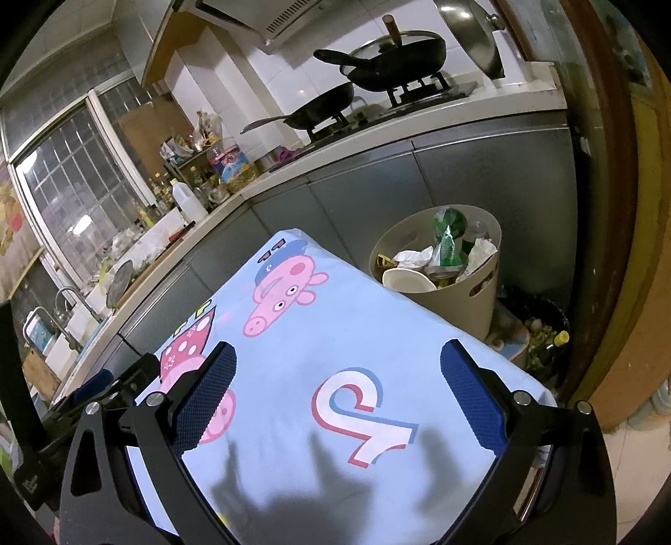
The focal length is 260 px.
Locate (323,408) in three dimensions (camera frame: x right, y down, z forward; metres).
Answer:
(-0.014, 0.131, 0.233)

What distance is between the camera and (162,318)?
2.550 ft

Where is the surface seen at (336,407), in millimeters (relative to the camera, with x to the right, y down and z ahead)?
(-1, 127, 227)

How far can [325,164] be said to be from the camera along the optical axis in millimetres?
667

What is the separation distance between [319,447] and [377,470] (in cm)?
6.2

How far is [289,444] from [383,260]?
310mm

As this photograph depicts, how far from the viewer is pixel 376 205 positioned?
0.693 m

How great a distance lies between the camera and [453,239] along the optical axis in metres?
0.319

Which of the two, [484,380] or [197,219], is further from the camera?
[197,219]

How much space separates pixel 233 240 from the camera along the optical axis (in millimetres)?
991

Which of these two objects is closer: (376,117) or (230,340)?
(230,340)

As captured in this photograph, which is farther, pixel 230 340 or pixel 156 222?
pixel 156 222

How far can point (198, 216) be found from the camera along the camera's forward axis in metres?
1.042

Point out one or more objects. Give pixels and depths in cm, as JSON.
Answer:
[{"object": "green bottle", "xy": [448, 239], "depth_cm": 32.0}, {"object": "white bowl", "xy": [407, 281], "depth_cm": 35.1}, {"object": "grey cabinets", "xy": [461, 176], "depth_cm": 49.3}]

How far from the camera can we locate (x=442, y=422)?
0.561 ft

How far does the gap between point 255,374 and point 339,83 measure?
1.178m

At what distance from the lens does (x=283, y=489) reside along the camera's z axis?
0.584ft

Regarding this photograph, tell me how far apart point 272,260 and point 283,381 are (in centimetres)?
29.9
